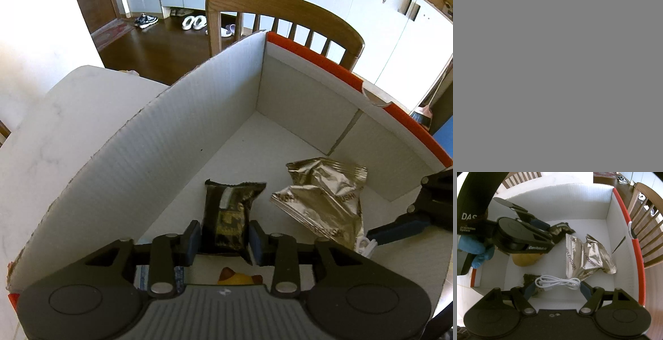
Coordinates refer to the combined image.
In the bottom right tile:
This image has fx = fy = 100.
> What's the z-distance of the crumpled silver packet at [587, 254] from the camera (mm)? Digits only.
162
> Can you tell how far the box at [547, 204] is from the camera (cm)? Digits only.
19.6
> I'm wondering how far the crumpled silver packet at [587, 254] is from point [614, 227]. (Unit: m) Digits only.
0.086
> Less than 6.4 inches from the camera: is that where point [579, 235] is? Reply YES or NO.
NO
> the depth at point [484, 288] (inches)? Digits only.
6.0
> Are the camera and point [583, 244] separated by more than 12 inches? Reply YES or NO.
NO
